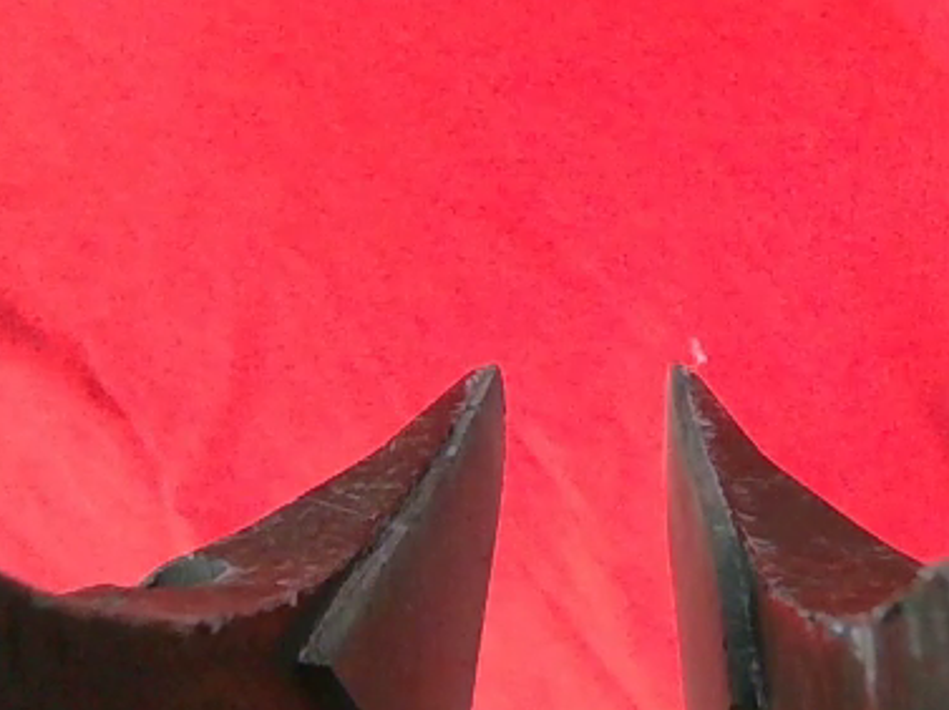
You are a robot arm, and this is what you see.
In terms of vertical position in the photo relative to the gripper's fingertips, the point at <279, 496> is further down.
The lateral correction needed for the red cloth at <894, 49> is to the right.
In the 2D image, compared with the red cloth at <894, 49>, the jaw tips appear lower.
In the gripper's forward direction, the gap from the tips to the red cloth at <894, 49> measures 0.073 m.
